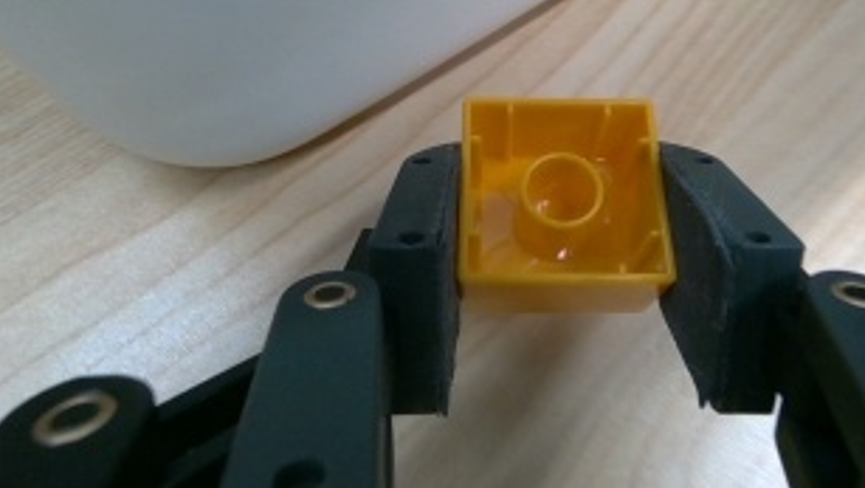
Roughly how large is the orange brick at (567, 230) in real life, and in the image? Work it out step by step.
Physical size ≈ 3.4 cm
Edge pixels: (567, 100), (567, 308)
Size in the image = 308 − 100 = 208 px
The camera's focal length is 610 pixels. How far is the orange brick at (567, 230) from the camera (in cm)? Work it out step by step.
Depth = focal length × physical size ÷ size in the image = 610 × 3.4 ÷ 208 = 10.0 cm
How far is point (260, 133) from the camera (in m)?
0.115
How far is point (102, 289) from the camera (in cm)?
11.9
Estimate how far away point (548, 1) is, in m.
0.163
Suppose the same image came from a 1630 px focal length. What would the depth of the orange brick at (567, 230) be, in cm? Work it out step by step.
Depth = focal length × physical size ÷ size in the image = 1630 × 3.4 ÷ 208 = 26.6 cm
